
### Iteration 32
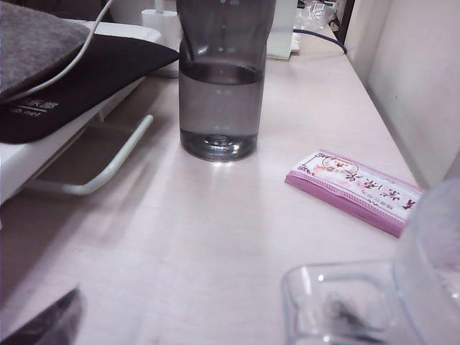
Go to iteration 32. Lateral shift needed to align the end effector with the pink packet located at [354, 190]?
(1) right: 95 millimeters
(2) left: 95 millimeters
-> 1

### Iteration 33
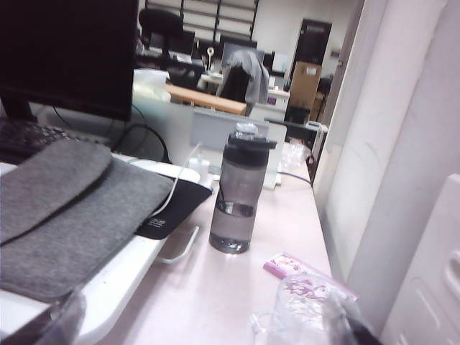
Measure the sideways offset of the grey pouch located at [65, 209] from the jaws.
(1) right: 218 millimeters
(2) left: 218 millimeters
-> 2
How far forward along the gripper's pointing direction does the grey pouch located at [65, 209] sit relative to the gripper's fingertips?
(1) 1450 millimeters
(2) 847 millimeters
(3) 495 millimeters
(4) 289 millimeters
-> 4
